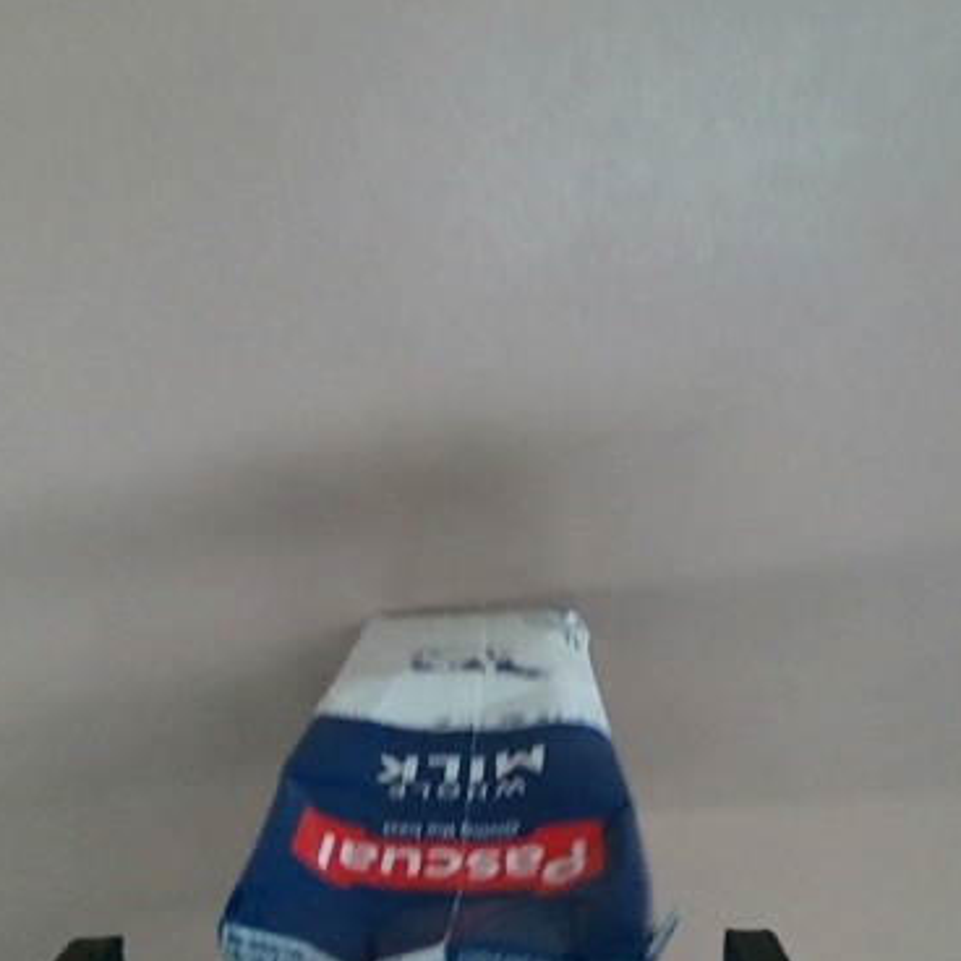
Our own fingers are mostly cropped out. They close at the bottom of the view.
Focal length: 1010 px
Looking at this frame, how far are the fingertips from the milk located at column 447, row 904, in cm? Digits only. 1.3
